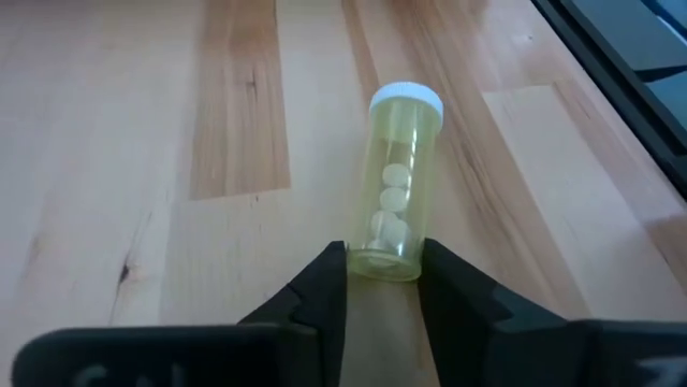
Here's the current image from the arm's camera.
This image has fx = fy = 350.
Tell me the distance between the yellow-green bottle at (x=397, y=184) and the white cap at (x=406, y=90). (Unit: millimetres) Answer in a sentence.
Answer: The yellow-green bottle at (x=397, y=184) and the white cap at (x=406, y=90) are 31 millimetres apart.
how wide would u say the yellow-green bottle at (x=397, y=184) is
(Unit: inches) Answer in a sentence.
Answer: To fit around the yellow-green bottle at (x=397, y=184), the fingers should spread 0.9 inches.
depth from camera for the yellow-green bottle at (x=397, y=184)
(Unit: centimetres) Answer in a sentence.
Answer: The estimated depth of the yellow-green bottle at (x=397, y=184) from the camera is 11.1 centimetres.
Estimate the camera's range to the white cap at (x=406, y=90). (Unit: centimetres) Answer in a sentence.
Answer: From where the picture was taken, the white cap at (x=406, y=90) is about 11.5 centimetres away.
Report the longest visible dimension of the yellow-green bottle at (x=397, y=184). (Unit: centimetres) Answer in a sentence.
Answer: At its longest, the yellow-green bottle at (x=397, y=184) measures roughly 6.5 centimetres.
